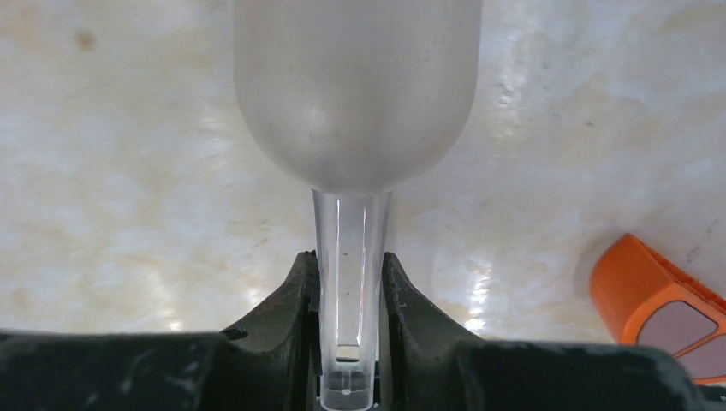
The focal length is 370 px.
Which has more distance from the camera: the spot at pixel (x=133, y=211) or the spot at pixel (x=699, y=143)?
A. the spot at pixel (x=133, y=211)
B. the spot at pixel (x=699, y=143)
A. the spot at pixel (x=133, y=211)
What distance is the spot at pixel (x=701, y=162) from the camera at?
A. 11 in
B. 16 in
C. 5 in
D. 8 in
C. 5 in
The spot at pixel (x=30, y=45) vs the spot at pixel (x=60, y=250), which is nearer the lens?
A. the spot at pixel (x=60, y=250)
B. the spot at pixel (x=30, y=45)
B. the spot at pixel (x=30, y=45)
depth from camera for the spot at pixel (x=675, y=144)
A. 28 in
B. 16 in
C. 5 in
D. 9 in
C. 5 in
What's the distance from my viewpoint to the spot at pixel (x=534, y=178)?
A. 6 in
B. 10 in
A. 6 in
